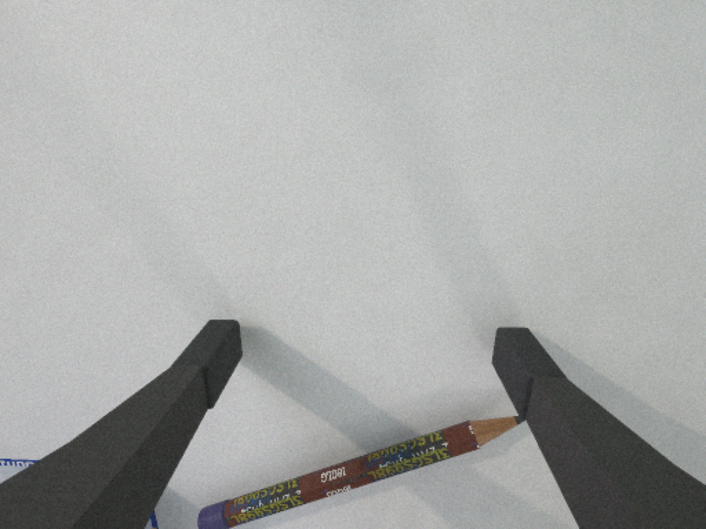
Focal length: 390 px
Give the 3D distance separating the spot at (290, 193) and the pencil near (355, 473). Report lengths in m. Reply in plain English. The Euclidean distance from the spot at (290, 193) to the pencil near (355, 473) measures 0.089m.
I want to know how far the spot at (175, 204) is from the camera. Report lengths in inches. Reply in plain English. In camera coordinates, the spot at (175, 204) has a depth of 4.3in.
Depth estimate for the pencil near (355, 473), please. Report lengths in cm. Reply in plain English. From the viewpoint of this photo, the pencil near (355, 473) is 12.2cm away.
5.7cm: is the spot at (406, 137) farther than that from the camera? yes
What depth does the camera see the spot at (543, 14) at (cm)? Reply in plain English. The camera sees the spot at (543, 14) at a depth of 9.0cm.
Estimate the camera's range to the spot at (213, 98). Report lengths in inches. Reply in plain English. The estimated depth of the spot at (213, 98) from the camera is 3.9in.
